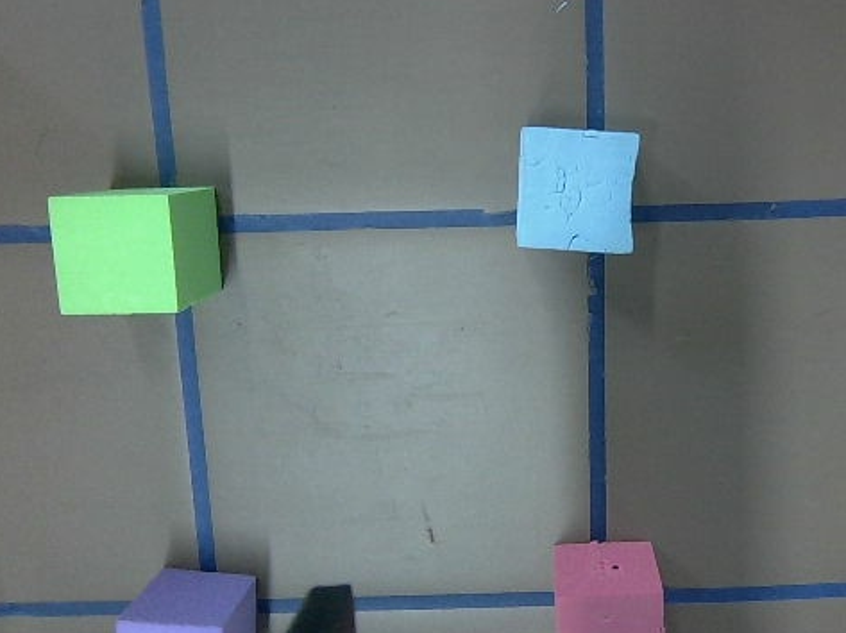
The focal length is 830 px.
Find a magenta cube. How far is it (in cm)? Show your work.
Location: (607, 583)
Edge pixels: (558, 618), (663, 614)
Size in the image = √((663 - 558)² + (618 - 614)²) = 105 px
Actual size ≈ 5.8 cm
Distance = focal length × actual size / size in the image = 830 × 5.8 / 105 = 45.8 cm
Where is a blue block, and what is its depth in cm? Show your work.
Location: (575, 177)
Edge pixels: (572, 249), (580, 131)
Size in the image = √((580 - 572)² + (249 - 131)²) = 118 px
Actual size ≈ 5.8 cm
Distance = focal length × actual size / size in the image = 830 × 5.8 / 118 = 40.8 cm
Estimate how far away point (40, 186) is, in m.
0.468
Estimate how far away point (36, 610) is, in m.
0.517
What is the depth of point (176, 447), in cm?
49.8
